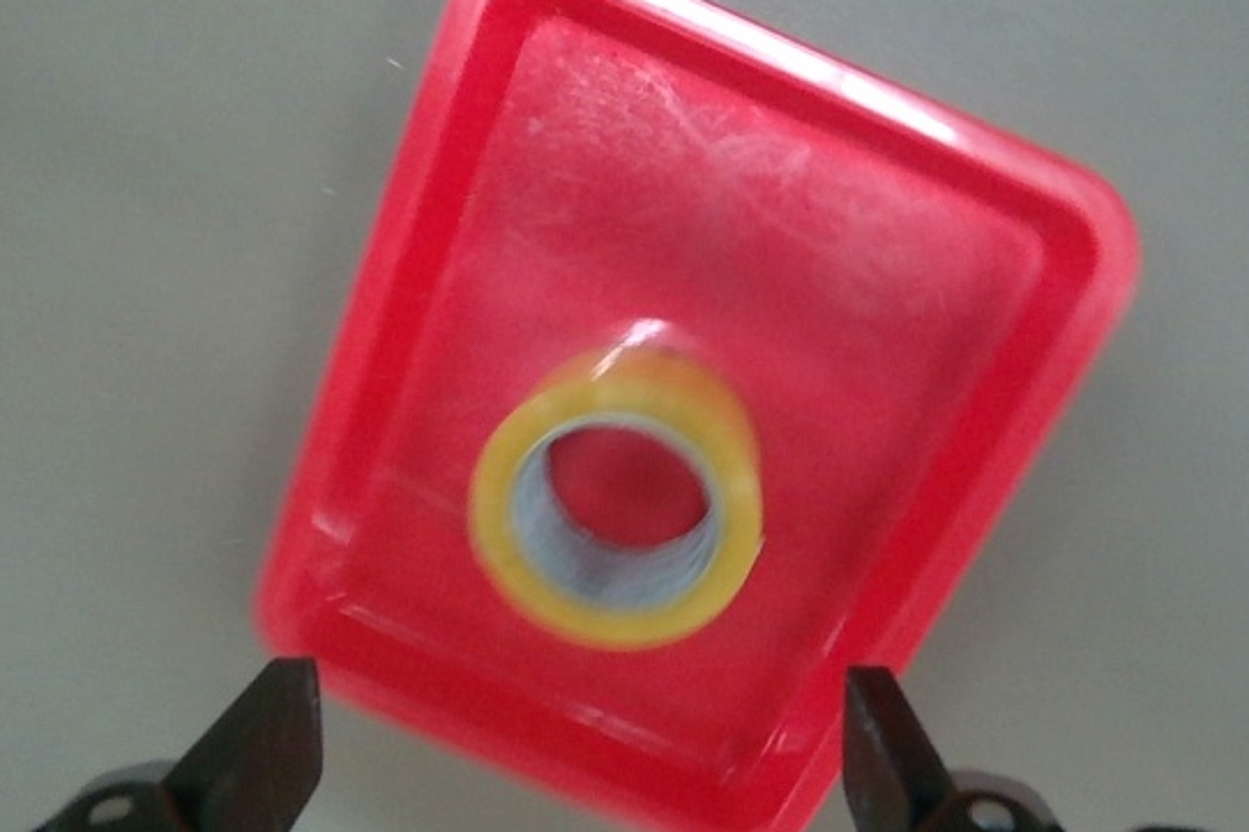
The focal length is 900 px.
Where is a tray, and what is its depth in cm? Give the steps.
Pixel: (989, 300)
Endpoints: (357, 276), (975, 549)
Span in the image = √((975 − 357)² + (549 − 276)²) = 676 px
Actual span ≈ 26.2 cm
Depth = focal length × actual span ÷ span in the image = 900 × 26.2 ÷ 676 = 34.9 cm
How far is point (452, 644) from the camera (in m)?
0.421
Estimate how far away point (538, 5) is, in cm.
32.5
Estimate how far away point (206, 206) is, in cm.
37.9
